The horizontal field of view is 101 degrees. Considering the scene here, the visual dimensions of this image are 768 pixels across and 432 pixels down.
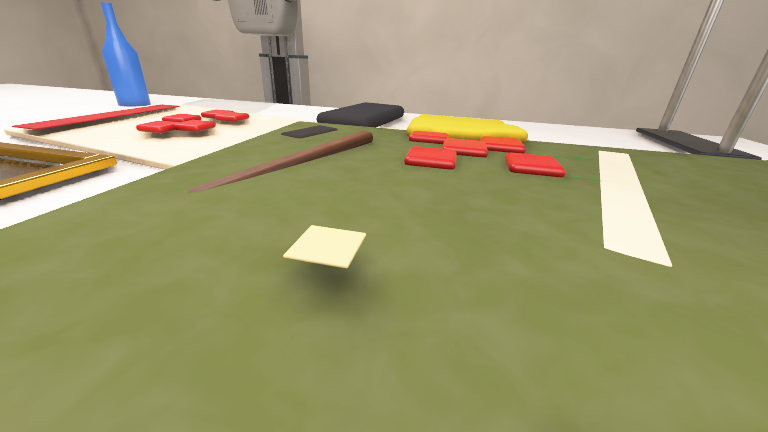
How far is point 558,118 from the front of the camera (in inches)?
87.93

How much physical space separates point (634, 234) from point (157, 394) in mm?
447

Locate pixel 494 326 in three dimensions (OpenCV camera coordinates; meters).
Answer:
(0.078, 0.078, 0.225)

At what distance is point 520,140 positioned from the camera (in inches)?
28.39

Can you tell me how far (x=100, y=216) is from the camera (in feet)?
1.139

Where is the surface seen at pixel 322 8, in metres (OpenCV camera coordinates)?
(-0.437, -1.474, 2.267)

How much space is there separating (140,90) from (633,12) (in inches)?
102.89

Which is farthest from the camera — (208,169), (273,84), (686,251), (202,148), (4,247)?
(273,84)

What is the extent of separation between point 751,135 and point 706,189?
2434 millimetres

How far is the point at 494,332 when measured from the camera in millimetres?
220

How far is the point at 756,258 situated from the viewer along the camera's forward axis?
321 mm

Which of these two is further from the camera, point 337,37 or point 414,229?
point 337,37

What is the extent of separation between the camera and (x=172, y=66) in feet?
8.886

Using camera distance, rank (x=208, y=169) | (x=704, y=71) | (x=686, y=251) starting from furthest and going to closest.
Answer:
(x=704, y=71) > (x=208, y=169) > (x=686, y=251)

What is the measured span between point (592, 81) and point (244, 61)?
2.553m

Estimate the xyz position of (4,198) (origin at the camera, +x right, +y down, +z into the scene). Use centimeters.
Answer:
(-53.9, -2.5, 45.3)

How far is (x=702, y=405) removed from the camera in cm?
17.8

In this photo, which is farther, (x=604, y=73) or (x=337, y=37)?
(x=337, y=37)

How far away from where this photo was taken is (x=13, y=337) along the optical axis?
0.201m

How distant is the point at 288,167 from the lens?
522mm

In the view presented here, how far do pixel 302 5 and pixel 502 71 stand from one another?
1.493 meters

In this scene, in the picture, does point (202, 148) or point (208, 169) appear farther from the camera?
point (202, 148)
